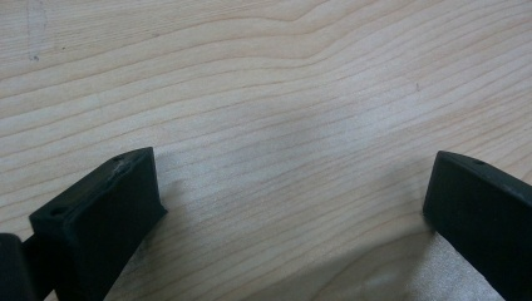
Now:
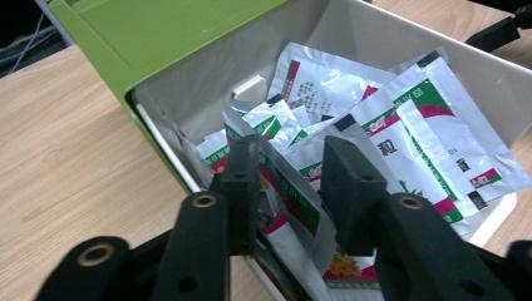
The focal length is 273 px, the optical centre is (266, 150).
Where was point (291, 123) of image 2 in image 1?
out of view
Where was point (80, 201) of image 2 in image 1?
out of view
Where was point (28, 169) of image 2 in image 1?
out of view
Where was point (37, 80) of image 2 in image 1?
out of view
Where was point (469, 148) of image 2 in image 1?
out of view
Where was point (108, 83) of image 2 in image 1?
out of view
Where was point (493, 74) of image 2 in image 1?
out of view
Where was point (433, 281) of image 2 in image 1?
on the gripper
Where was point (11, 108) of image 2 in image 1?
out of view
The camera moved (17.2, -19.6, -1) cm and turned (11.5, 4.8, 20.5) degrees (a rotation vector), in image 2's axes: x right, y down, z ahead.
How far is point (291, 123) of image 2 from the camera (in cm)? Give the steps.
Match in image 1: out of view, so can't triangulate
Depth ≈ 16.7 cm
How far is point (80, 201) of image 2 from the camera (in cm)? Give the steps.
Match in image 1: out of view, so can't triangulate
Depth ≈ 23.3 cm
